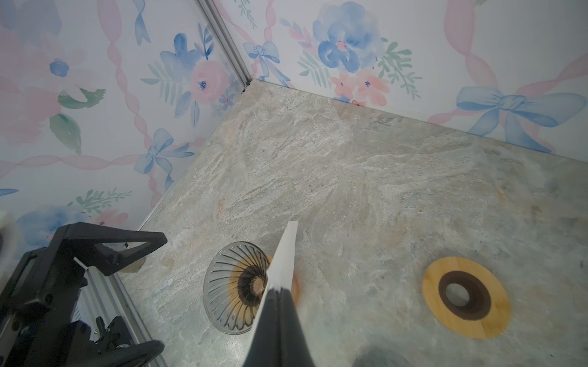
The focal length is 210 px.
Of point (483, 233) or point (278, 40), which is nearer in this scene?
point (483, 233)

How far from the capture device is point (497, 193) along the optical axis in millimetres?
356

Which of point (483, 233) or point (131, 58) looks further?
point (131, 58)

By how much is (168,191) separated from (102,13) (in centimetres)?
41.7

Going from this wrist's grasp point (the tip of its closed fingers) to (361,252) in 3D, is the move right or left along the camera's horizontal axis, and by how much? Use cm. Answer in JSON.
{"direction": "right", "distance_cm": 15.9}

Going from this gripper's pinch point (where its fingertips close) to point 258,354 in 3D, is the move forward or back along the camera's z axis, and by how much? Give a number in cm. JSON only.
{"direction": "back", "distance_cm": 3.4}

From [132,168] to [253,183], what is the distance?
0.365 meters

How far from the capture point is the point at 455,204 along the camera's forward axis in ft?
1.215

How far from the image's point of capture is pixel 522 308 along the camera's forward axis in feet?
0.961

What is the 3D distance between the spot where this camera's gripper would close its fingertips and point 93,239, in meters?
0.199

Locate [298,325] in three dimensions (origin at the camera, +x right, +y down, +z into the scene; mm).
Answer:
(7, 46, 71)

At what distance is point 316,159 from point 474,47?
314 millimetres

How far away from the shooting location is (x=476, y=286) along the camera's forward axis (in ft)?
0.977

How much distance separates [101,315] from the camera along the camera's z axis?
20.75 inches

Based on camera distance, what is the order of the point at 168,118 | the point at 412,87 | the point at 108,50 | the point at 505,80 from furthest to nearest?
the point at 168,118 → the point at 108,50 → the point at 412,87 → the point at 505,80

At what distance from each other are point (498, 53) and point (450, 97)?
9.0 centimetres

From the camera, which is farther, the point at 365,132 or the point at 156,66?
the point at 156,66

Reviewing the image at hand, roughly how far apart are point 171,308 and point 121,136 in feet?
1.413

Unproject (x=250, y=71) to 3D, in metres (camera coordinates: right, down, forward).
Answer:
(-0.100, -0.371, 0.731)

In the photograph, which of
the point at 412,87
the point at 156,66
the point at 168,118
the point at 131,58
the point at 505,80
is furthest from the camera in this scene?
the point at 168,118

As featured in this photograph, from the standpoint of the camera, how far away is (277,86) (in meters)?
0.666

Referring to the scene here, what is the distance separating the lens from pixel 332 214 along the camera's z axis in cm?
43.8

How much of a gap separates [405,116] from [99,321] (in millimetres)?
853

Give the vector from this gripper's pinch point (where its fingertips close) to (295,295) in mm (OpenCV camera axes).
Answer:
(34, 151, 300)

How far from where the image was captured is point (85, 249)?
7.87 inches

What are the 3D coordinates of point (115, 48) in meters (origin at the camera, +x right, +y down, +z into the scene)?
(-0.376, -0.294, 0.476)

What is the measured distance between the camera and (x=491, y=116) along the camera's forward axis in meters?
0.372
